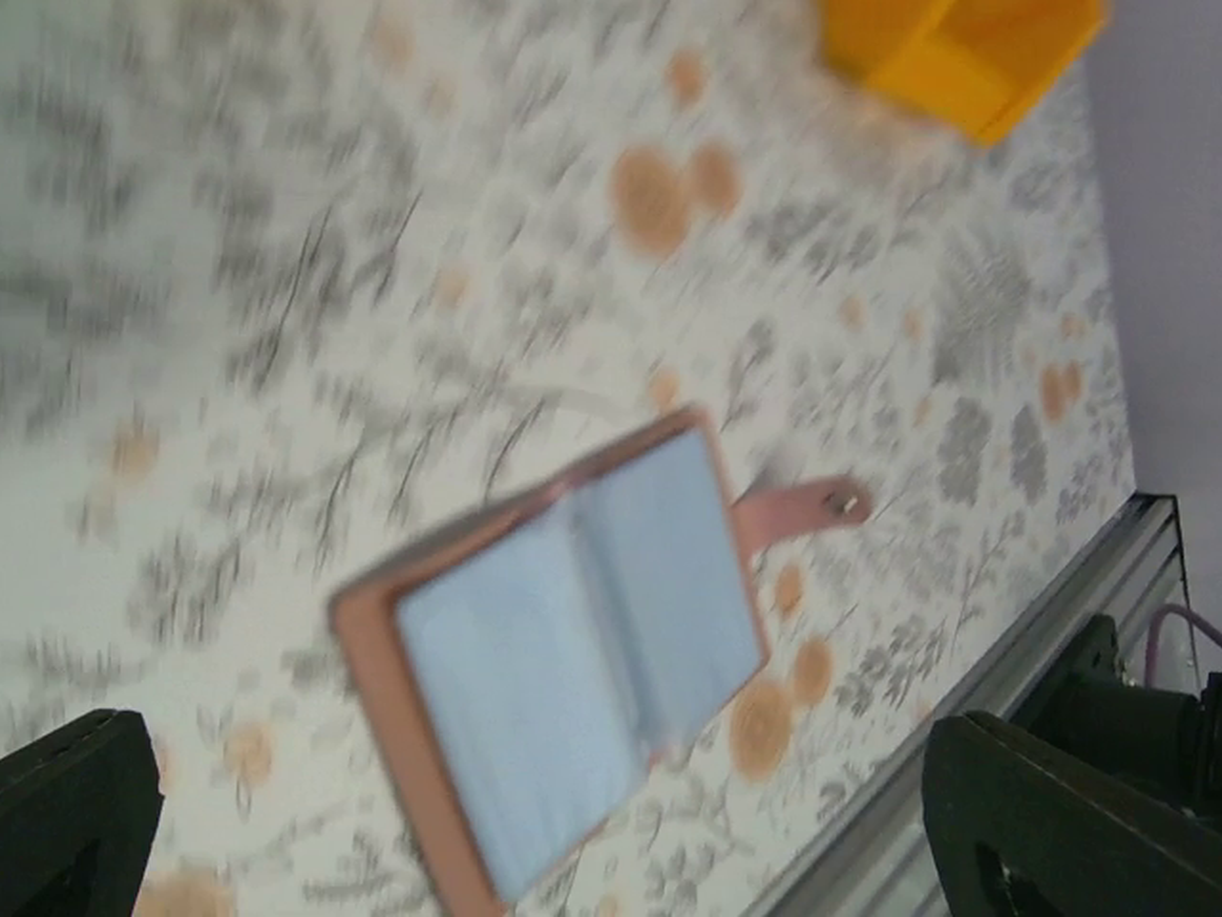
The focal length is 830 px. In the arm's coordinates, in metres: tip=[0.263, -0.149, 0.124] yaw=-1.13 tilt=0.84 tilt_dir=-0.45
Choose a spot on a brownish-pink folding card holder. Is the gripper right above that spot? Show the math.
Brownish-pink folding card holder: at (778, 514)
Where the gripper would land: (198, 635)
Error right in the picture ≈ 0.219 m
Error up in the picture ≈ 0.023 m
Picture right, in the arm's axes = (cos(yaw), sin(yaw)) = (cos(-1.13), sin(-1.13)) = (0.427, -0.904)
Picture up, in the arm's axes = (-sin(yaw), cos(yaw)) = (0.904, 0.427)
Move = error right · picture right + error up · picture up = 0.219 · (0.427, -0.904) + 0.023 · (0.904, 0.427) = (0.114, -0.188) m
Goal = tip + move = (0.263, -0.149) + (0.114, -0.188) = (0.377, -0.337) m
Distance to move = √(0.114² + (-0.188)²) = 0.220 m
Lined up (within 0.02 m)? 0.220 ≥ 0.02, so no
